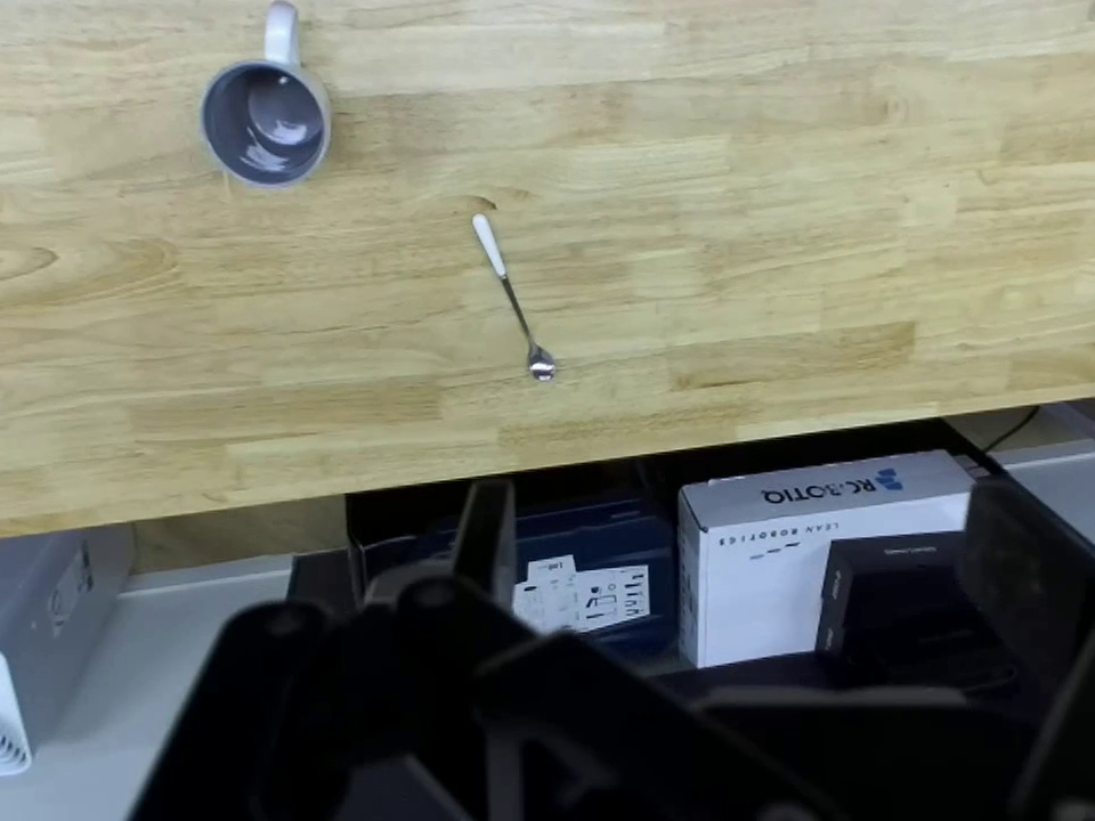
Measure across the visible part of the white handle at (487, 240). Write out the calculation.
Physical span ≈ 6.1 cm
Opposite edges: (476, 214), (503, 277)
Span in pixels = sqrt((503 - 476)^2 + (277 - 214)^2) = 69 px
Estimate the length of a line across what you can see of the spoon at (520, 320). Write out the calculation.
Physical span ≈ 17.1 cm
Opposite edges: (472, 217), (548, 380)
Span in pixels = sqrt((548 - 472)^2 + (380 - 217)^2) = 180 px
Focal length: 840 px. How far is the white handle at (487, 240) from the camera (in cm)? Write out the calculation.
Depth = focal length * physical span / span in pixels = 840 * 6.1 / 69 = 74.3 cm
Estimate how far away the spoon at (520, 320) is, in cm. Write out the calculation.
Depth = focal length * physical span / span in pixels = 840 * 17.1 / 180 = 79.8 cm
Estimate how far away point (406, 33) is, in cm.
68.0
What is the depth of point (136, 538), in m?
1.563
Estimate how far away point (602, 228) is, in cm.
78.0
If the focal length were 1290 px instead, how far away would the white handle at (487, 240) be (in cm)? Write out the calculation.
Depth = focal length * physical span / span in pixels = 1290 * 6.1 / 69 = 114.0 cm
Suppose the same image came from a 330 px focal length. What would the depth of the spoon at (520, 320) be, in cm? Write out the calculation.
Depth = focal length * physical span / span in pixels = 330 * 17.1 / 180 = 31.4 cm
